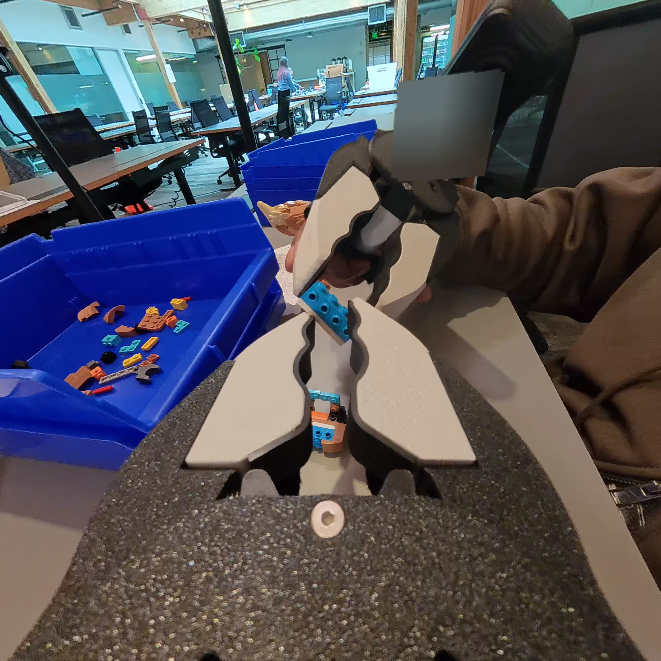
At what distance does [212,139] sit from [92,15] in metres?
4.208

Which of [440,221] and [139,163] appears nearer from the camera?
[440,221]

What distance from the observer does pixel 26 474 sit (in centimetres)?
24.1

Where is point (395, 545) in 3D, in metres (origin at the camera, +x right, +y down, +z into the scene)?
(0.011, 0.036, 0.046)

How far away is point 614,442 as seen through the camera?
20.4cm

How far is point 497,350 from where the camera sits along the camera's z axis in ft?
0.936

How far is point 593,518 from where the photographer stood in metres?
0.177

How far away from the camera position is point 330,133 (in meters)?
0.779

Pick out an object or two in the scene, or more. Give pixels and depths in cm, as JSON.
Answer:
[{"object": "pale table", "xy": [483, 343], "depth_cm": 29.4}, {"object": "brown sleeve", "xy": [536, 243], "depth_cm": 30.1}, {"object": "small blue brick", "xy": [327, 311], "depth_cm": 13.4}]

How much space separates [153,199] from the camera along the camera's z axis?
12.966 feet

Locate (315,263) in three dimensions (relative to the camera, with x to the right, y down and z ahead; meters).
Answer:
(-0.007, -0.034, 0.139)

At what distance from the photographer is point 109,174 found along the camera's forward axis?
1.762 meters

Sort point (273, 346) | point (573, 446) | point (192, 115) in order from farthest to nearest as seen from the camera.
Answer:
point (192, 115)
point (573, 446)
point (273, 346)

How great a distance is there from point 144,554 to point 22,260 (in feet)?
1.415

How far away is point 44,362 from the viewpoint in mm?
302

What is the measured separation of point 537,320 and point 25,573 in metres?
1.758

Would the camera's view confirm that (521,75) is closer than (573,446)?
Yes

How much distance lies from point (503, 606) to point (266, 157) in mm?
799
